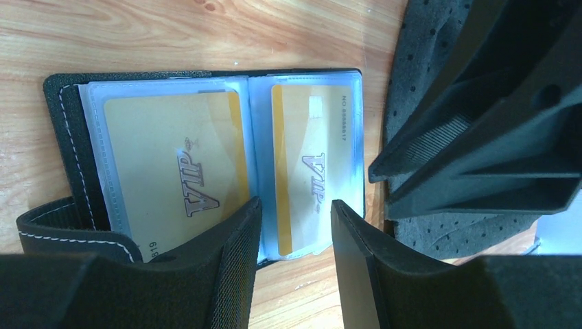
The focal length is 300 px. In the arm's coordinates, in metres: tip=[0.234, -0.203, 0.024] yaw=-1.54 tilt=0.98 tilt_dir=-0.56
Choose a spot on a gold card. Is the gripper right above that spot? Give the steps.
Gold card: at (176, 131)
Going straight down, the gripper lands at: (294, 204)
Offset right in the picture ≈ -0.055 m
Offset up in the picture ≈ 0.035 m
Picture right, in the arm's axes = (cos(yaw), sin(yaw)) = (cos(-1.54), sin(-1.54)) = (0.031, -1.000)
Picture up, in the arm's axes = (-sin(yaw), cos(yaw)) = (1.000, 0.031)
Move = offset right × picture right + offset up × picture up = -0.055 × (0.031, -1.000) + 0.035 × (1.000, 0.031) = (0.033, 0.056) m
New position = tip + move = (0.234, -0.203) + (0.033, 0.056) = (0.267, -0.147) m
Distance to move = √(0.033² + 0.056²) = 0.065 m
Lined up (within 0.02 m)? 0.065 ≥ 0.02, so no
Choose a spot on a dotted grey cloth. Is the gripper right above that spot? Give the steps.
Dotted grey cloth: at (447, 236)
Going straight down, the gripper lands at: (294, 204)
Offset right in the picture ≈ 0.200 m
Offset up in the picture ≈ -0.062 m
Picture right, in the arm's axes = (cos(yaw), sin(yaw)) = (cos(-1.54), sin(-1.54)) = (0.031, -1.000)
Picture up, in the arm's axes = (-sin(yaw), cos(yaw)) = (1.000, 0.031)
Move = offset right × picture right + offset up × picture up = 0.200 × (0.031, -1.000) + (-0.062) × (1.000, 0.031) = (-0.056, -0.202) m
New position = tip + move = (0.234, -0.203) + (-0.056, -0.202) = (0.178, -0.405) m
Distance to move = √((-0.056)² + (-0.202)²) = 0.210 m
Lined up (within 0.02 m)? 0.210 ≥ 0.02, so no
